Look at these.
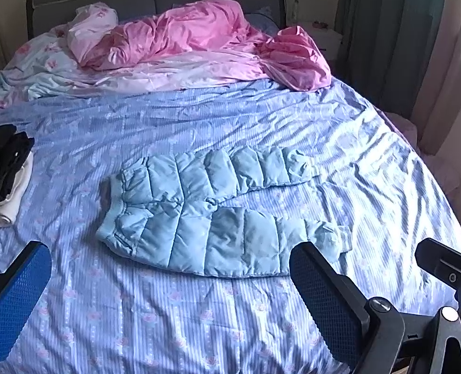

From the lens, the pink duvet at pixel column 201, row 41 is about 1055 mm away.
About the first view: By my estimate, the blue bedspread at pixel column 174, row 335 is 442 mm from the camera.
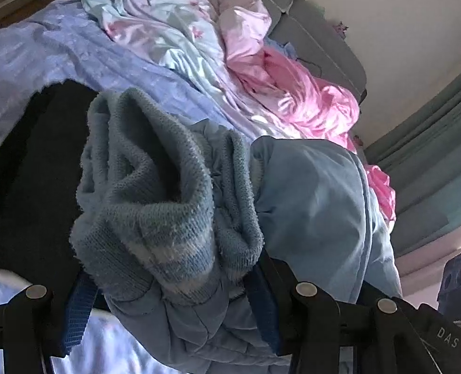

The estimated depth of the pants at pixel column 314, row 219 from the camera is 119 mm.
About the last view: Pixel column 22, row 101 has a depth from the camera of 354 mm.
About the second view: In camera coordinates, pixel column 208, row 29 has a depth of 818 mm.
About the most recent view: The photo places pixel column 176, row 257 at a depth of 79 mm.
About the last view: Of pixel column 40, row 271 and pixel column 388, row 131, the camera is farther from pixel column 388, row 131.
